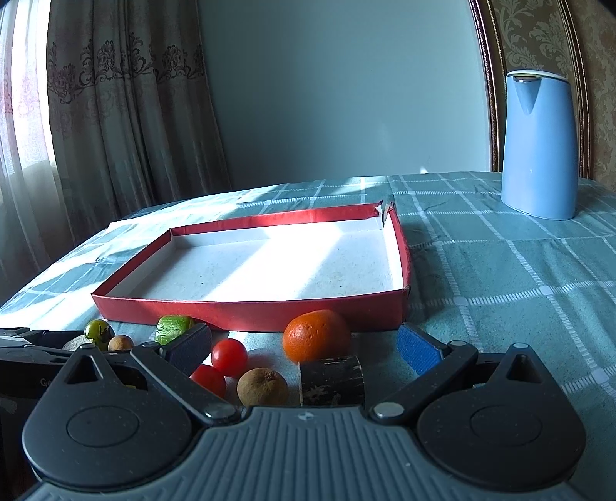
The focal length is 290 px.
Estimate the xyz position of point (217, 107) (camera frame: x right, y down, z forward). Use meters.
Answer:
(-0.441, -0.748, 1.252)

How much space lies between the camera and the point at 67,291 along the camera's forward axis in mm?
345

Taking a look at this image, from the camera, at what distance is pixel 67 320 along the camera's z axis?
10.63 inches

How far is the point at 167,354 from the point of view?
8.8 centimetres

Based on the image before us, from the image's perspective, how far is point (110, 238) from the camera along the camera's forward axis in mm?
555

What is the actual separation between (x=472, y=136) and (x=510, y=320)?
3.074 feet

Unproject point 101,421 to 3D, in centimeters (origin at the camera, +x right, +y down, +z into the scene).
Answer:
(-4.4, 3.5, 4.3)

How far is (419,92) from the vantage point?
0.866m

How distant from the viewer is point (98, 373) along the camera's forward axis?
6.2cm

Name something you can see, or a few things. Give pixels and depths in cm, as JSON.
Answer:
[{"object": "blue kettle", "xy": [539, 143], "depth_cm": 29.3}, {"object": "longan", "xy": [262, 386], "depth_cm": 15.0}, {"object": "dark block", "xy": [332, 380], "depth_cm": 13.7}]

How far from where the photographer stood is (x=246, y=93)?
1157mm

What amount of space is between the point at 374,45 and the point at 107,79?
3.258 ft

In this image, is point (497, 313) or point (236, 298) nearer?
point (497, 313)

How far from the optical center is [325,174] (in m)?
1.194

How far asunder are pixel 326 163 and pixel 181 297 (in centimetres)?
101.2

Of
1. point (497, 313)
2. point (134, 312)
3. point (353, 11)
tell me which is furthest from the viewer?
point (353, 11)

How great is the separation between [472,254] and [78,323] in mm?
458

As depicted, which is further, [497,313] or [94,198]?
[94,198]
